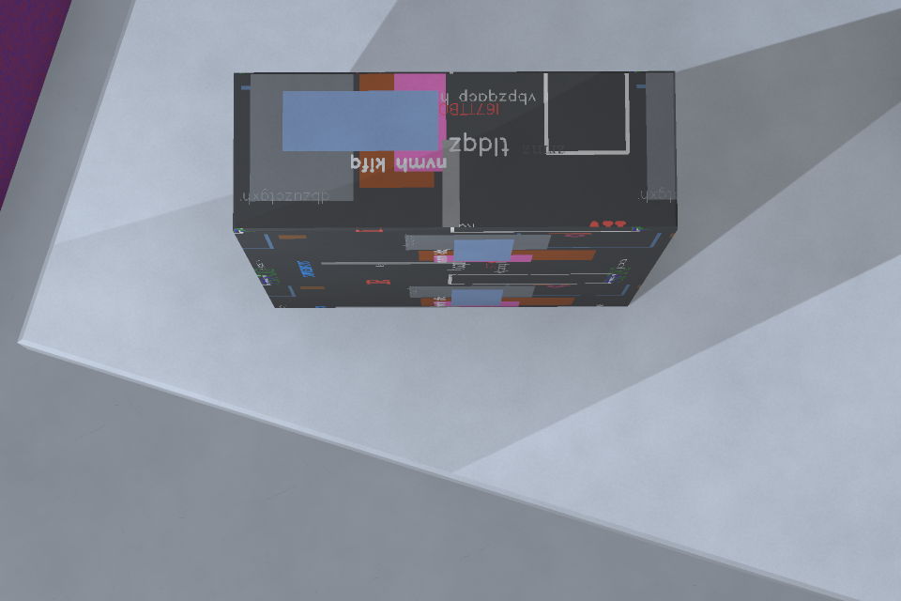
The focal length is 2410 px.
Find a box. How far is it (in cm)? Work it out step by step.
Position in the image: (454, 186)
Edge pixels: (233, 190), (676, 188)
Apparent size = sqrt((676 - 233)^2 + (190 - 188)^2) = 443 px
Physical size ≈ 14.8 cm
Depth = focal length * physical size / apparent size = 2410 * 14.8 / 443 = 80.5 cm
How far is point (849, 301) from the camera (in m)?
1.015
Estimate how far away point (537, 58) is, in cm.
102.7
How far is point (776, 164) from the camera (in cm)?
102.2
